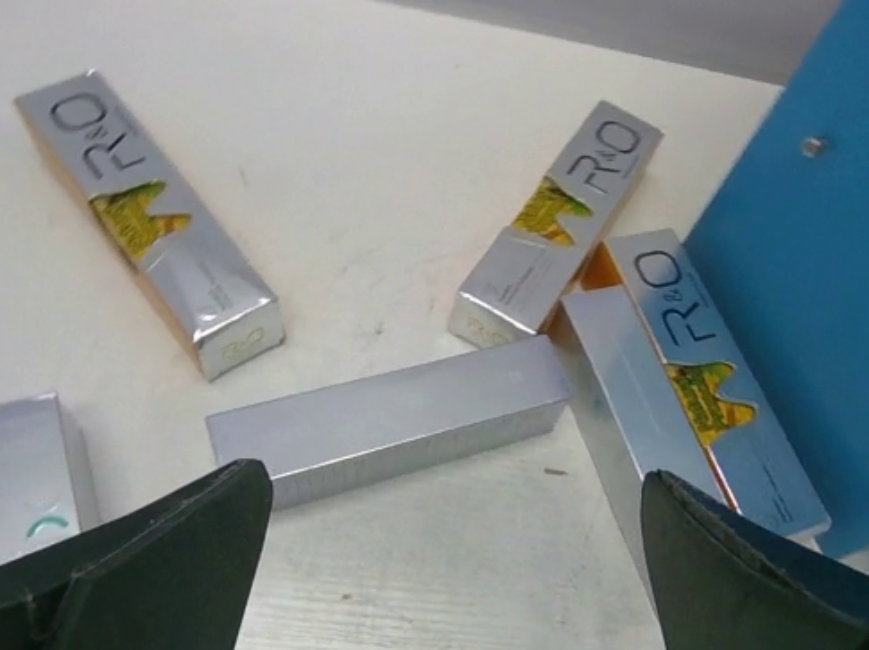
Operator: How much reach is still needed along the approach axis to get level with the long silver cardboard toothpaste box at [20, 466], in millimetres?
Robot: 79
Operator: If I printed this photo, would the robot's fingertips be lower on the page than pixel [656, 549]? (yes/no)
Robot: no
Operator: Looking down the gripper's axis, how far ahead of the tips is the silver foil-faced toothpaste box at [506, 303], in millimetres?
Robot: 189
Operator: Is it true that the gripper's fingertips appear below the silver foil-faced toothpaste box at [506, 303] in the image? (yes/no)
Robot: yes
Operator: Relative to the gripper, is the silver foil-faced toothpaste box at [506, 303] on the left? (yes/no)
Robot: no
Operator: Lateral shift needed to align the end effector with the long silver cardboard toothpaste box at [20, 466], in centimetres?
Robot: left 18.6
